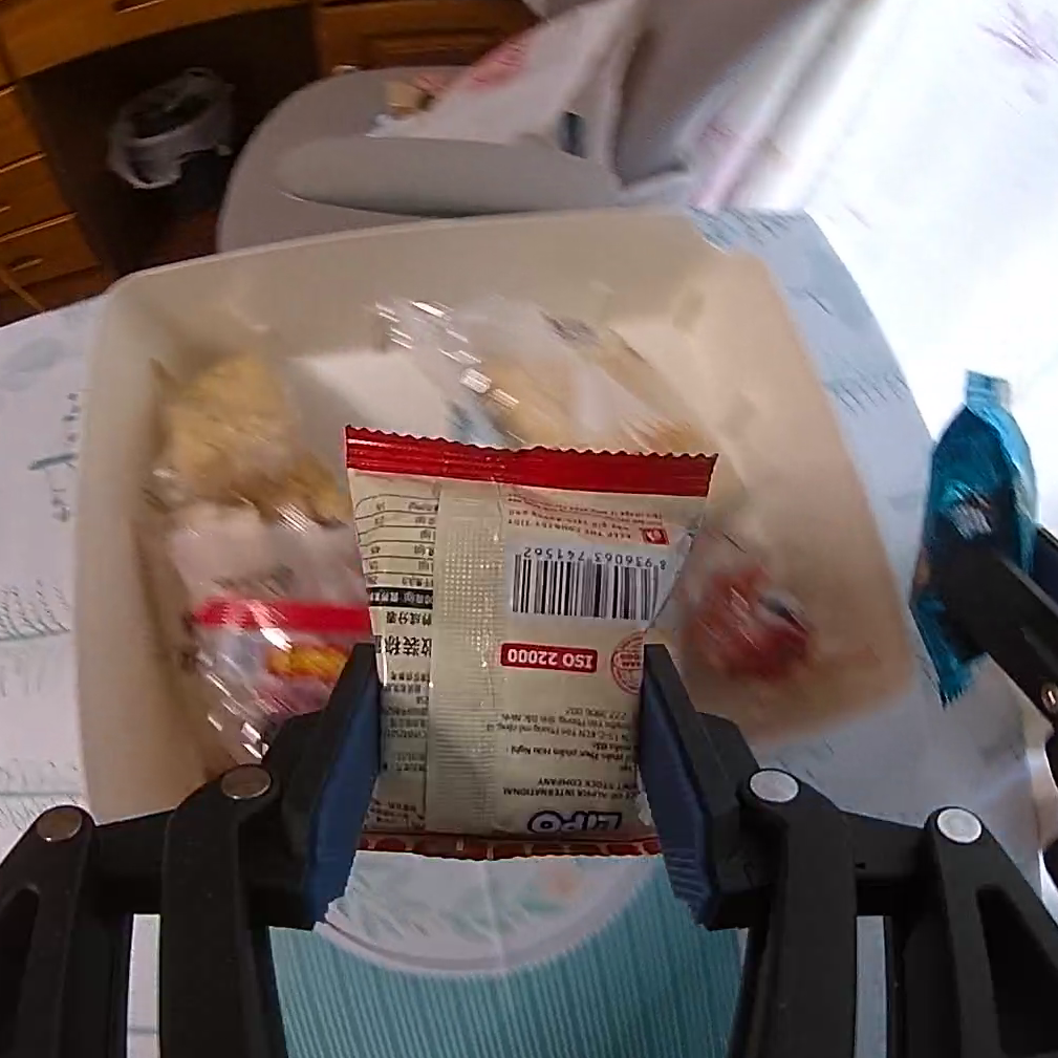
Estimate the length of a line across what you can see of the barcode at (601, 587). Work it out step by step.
Actual span ≈ 2.5 cm
Opposite edges: (513, 582), (657, 591)
Span in pixels = √((657 - 513)² + (591 - 582)²) = 144 px
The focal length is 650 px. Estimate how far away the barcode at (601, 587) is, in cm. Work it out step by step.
Distance = focal length · actual span / span in pixels = 650 · 2.5 / 144 = 11.3 cm
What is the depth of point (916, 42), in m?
0.249
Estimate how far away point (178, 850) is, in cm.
6.1
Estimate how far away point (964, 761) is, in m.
0.274
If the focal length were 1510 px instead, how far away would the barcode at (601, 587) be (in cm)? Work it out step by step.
Distance = focal length · actual span / span in pixels = 1510 · 2.5 / 144 = 26.2 cm
